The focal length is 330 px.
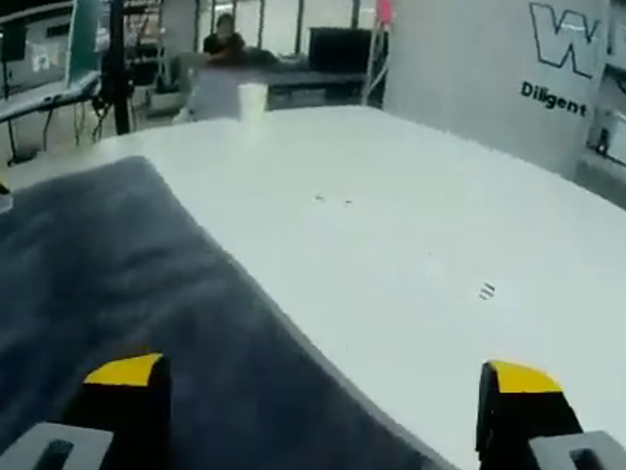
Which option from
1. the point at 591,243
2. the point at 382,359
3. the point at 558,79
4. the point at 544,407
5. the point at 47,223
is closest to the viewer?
the point at 544,407

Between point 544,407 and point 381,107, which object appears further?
point 381,107

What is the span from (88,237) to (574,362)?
1.577 feet

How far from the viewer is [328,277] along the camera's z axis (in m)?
0.285

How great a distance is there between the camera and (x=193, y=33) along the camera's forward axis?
535.2 cm

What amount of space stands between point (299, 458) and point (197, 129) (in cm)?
66.8

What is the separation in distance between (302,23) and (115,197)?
452.8 centimetres

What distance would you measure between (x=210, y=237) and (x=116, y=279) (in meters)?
0.105

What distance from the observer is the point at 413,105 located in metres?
2.582

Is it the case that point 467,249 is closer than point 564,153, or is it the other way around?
point 467,249

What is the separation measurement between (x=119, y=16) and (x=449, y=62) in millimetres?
2435

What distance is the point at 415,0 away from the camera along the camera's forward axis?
2.127 meters

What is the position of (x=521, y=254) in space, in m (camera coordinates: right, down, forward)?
(0.248, 0.027, 0.335)

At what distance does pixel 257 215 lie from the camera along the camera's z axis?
0.366 meters

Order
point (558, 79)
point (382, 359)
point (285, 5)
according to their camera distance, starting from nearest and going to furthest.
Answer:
point (382, 359) < point (558, 79) < point (285, 5)

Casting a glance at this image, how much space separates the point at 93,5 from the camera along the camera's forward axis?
0.466 meters

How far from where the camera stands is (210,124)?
698 mm

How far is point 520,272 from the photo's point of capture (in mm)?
306

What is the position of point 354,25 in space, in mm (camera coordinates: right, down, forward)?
(497, -2464, 3290)

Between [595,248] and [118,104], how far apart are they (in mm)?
980

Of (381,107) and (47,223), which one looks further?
(381,107)

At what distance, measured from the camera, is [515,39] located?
1.737m

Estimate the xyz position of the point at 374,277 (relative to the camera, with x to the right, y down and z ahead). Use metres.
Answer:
(0.055, 0.038, 0.290)
